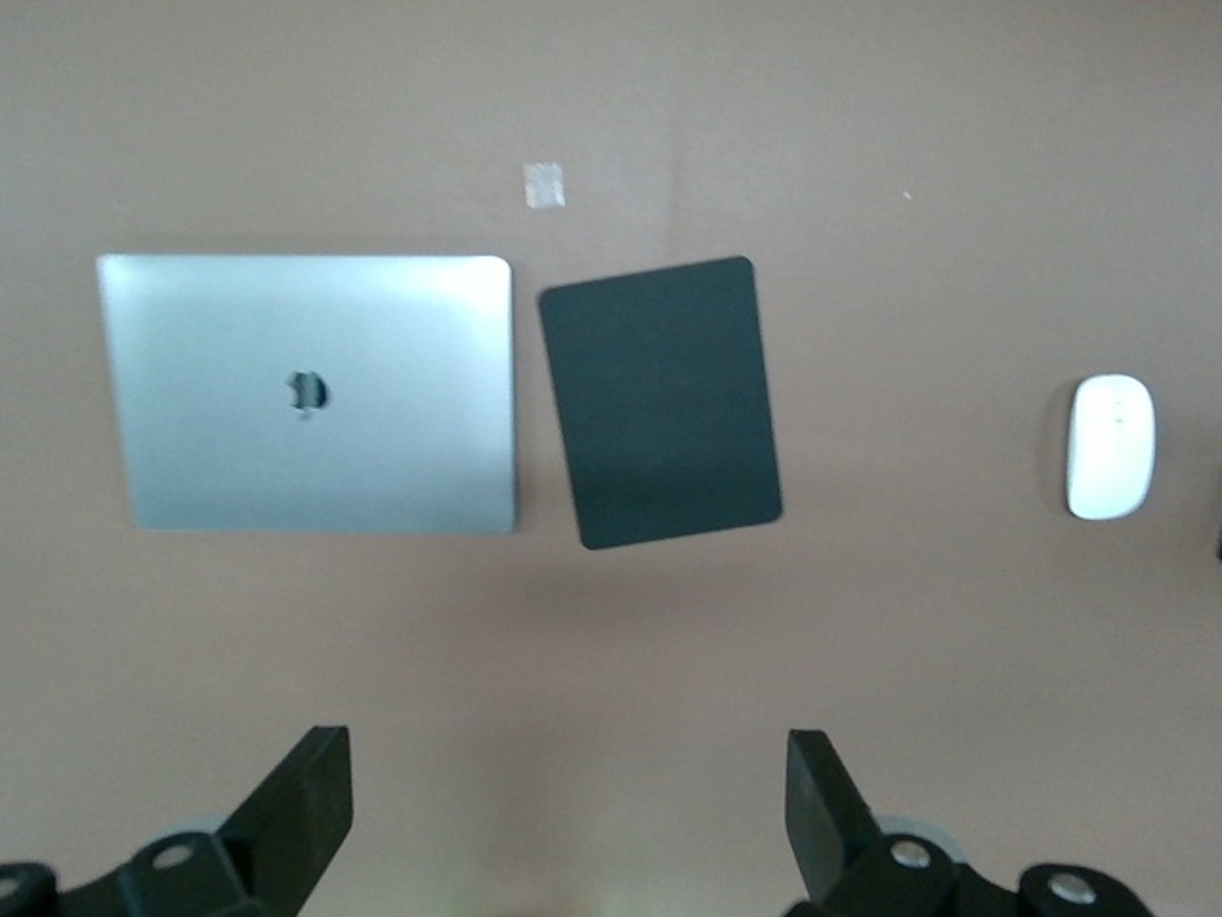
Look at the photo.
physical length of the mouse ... 11.2 centimeters
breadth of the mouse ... 6.5 centimeters
